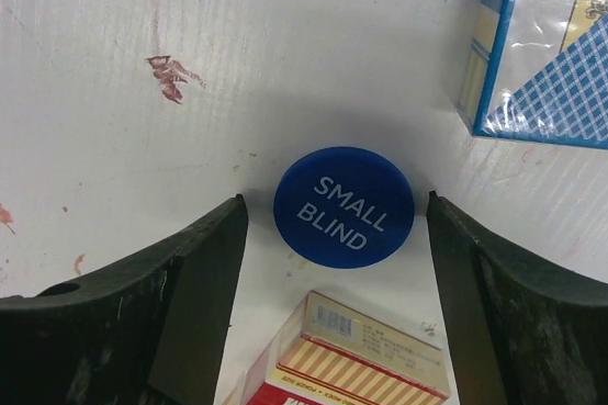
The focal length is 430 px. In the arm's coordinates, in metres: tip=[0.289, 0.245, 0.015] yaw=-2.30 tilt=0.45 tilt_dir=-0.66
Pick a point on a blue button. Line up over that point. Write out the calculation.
Blue button: pixel (345, 204)
Going straight down, the gripper lands at: (336, 208)
Error right in the image ≈ 0.004 m
Error up in the image ≈ 0.002 m
Image right, in the arm's axes = (cos(yaw), sin(yaw)) = (cos(-2.30), sin(-2.30)) = (-0.666, -0.746)
Image up, in the arm's axes = (-sin(yaw), cos(yaw)) = (0.746, -0.666)
Move = error right · image right + error up · image up = 0.004 · (-0.666, -0.746) + 0.002 · (0.746, -0.666) = (-0.001, -0.004) m
New position = tip + move = (0.289, 0.245) + (-0.001, -0.004) = (0.288, 0.241) m
Distance to move = √((-0.001)² + (-0.004)²) = 0.004 m
Already lined up (within 0.02 m)? 0.004 < 0.02, so yes
